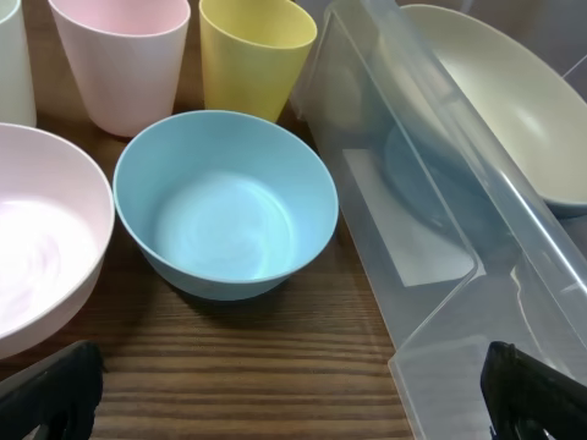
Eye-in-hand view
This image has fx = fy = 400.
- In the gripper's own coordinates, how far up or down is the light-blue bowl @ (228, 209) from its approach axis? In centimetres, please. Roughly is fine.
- 4 cm down
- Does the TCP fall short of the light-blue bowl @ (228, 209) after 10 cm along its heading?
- yes
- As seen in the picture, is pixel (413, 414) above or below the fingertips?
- below
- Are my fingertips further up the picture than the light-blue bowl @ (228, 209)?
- no
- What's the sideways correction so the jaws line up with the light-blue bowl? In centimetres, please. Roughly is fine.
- 4 cm to the left
